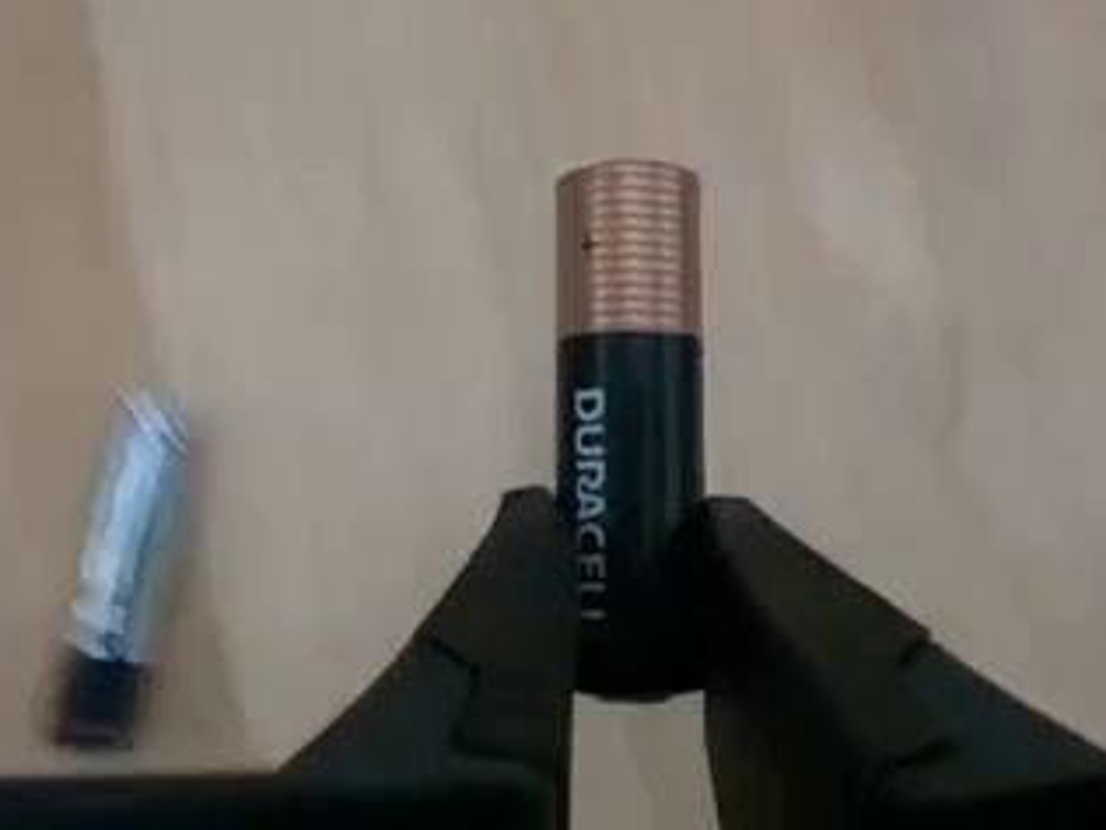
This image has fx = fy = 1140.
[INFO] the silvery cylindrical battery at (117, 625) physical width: 1.1 centimetres.
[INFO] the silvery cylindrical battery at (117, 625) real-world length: 4.3 centimetres.
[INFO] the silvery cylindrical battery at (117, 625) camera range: 13.8 centimetres.
